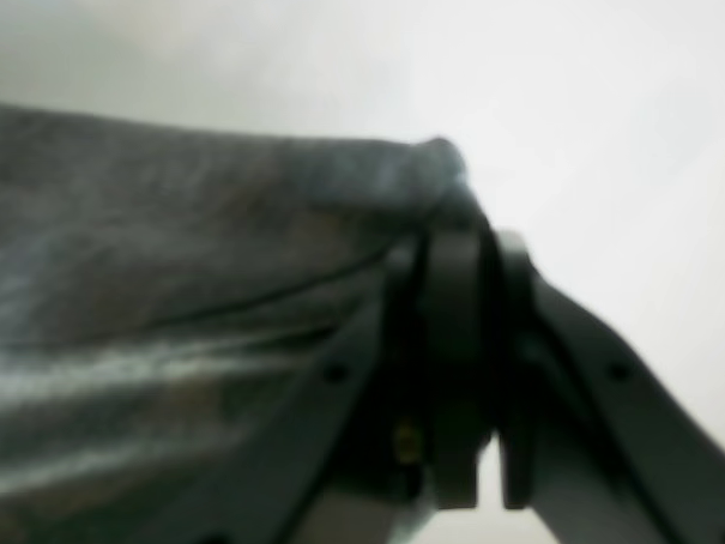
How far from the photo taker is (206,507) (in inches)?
2.54

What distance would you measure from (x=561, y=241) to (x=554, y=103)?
0.110m

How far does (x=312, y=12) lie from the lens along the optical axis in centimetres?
41.7

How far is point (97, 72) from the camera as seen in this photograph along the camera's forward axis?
455 millimetres

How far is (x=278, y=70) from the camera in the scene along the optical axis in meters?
0.438

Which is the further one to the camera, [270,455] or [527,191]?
[527,191]

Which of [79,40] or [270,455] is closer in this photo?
[270,455]

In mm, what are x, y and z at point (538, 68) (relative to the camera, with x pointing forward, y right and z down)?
(427, 117, -133)

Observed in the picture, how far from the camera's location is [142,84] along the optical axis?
0.454 m

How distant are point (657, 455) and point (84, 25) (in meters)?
0.453

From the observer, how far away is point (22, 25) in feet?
1.460

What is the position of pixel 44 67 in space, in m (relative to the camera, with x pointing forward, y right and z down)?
(0.458, -0.193, -0.126)

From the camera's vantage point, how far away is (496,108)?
442 mm

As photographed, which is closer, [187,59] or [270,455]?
[270,455]

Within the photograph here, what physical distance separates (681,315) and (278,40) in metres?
0.381

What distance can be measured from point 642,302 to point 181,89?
38.0cm

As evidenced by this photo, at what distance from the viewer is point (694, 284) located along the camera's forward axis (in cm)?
51.0

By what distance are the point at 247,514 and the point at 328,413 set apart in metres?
0.017

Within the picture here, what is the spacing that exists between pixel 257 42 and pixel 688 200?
32.3cm

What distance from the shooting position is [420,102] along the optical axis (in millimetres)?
443

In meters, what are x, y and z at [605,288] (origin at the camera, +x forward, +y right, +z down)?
(0.515, 0.200, 0.013)
